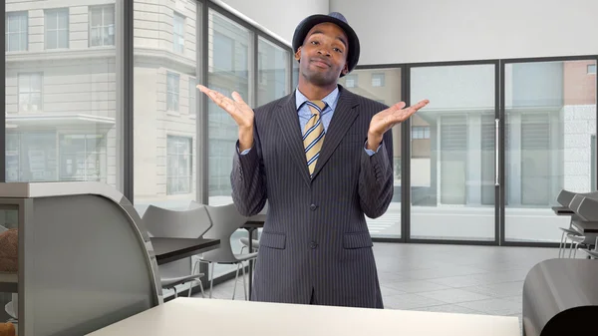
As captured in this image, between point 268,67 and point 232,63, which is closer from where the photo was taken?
point 232,63

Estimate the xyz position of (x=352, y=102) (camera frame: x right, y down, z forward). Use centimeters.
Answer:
(16, -20, 198)

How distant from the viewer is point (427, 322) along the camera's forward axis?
44.3 inches

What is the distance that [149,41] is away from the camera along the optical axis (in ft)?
16.4

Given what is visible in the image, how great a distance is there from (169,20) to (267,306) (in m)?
4.45

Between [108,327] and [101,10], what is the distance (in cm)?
371

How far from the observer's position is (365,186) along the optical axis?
6.08 feet

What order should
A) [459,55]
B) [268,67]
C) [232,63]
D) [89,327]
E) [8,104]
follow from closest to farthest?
[89,327], [8,104], [232,63], [268,67], [459,55]

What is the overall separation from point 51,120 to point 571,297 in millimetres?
3710

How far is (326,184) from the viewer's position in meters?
1.89

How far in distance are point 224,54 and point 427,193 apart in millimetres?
4278

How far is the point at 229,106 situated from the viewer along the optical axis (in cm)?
167

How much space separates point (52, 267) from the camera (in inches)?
39.6

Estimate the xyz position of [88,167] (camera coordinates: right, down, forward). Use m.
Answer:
(-1.40, -0.01, 4.28)

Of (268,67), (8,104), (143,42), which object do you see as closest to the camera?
(8,104)

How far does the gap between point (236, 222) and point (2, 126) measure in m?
1.91

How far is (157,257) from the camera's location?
3.00 m

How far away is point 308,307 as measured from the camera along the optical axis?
4.12 feet

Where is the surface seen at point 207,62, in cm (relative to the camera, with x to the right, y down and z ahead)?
(-85, -98, 598)

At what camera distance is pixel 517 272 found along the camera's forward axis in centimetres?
690

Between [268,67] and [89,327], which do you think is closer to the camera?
[89,327]

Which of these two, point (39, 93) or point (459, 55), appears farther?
point (459, 55)

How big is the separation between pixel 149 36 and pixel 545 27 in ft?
19.8
